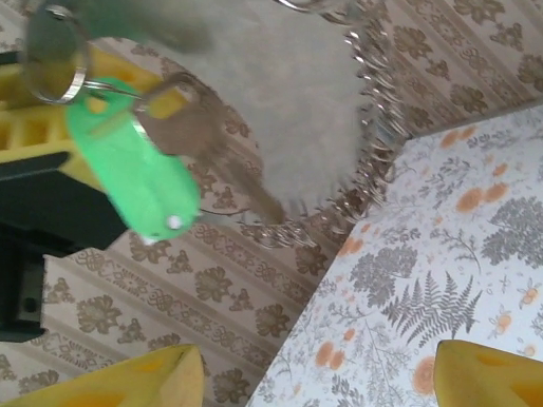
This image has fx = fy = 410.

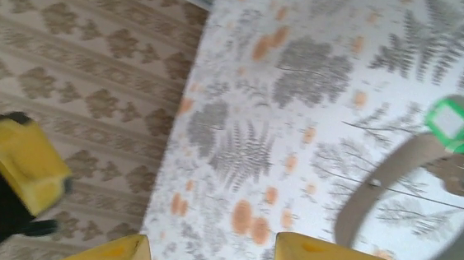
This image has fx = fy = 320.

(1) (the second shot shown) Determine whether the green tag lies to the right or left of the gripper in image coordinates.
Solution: Right
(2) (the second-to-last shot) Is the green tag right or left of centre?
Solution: Left
